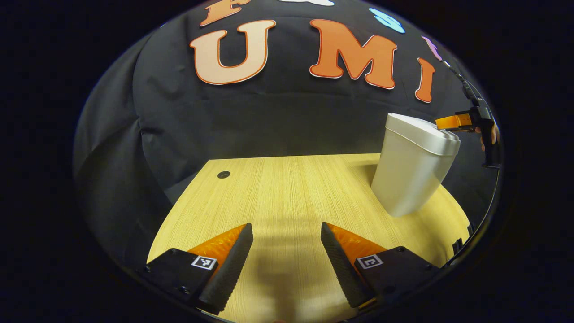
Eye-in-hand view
Prompt: In the actual world, the surface at (273, 182) is how far from the surface at (245, 163), in inches? Use a full sentence.
Response: From the surface at (273, 182) to the surface at (245, 163) it is 6.0 inches.

Prompt: Say which is nearer to the lens: the surface at (245, 163) or the surface at (273, 182). Use a full sentence.
Response: Out of the surface at (245, 163) and the surface at (273, 182), closest to the camera is the surface at (273, 182).

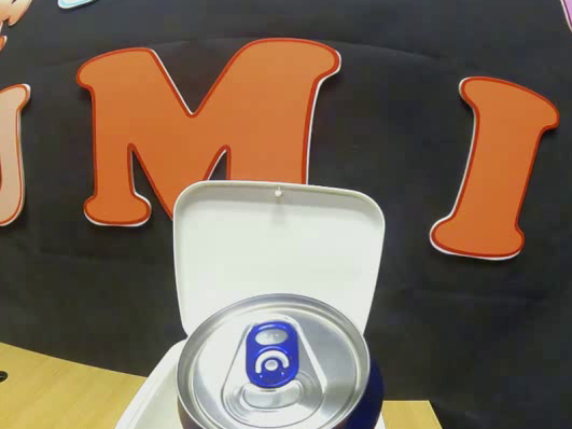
Prompt: In the actual world, the surface at (284, 344) is how far from the surface at (208, 285), in inches? Use a full sentence.
Response: From the surface at (284, 344) to the surface at (208, 285) it is 9.6 inches.

Prompt: Say which is nearer to the lens: the surface at (264, 317) or the surface at (208, 285). Use a full sentence.
Response: Out of the surface at (264, 317) and the surface at (208, 285), closest to the camera is the surface at (264, 317).

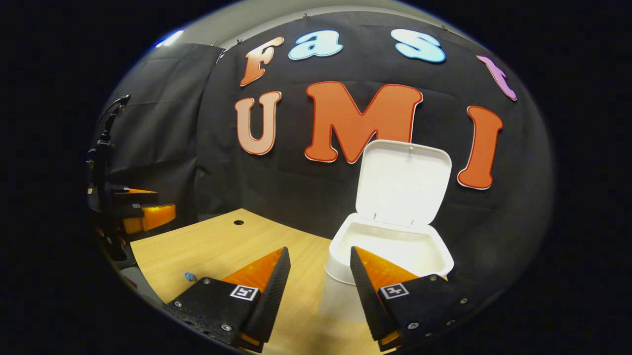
Prompt: In the actual world, the surface at (393, 166) is how far from the surface at (311, 136), in inches? Use a full sentence.
Response: From the surface at (393, 166) to the surface at (311, 136) it is 12.6 inches.

Prompt: Say which is nearer to the lens: the surface at (195, 218) or the surface at (423, 145). Use a full sentence.
Response: Out of the surface at (195, 218) and the surface at (423, 145), closest to the camera is the surface at (423, 145).

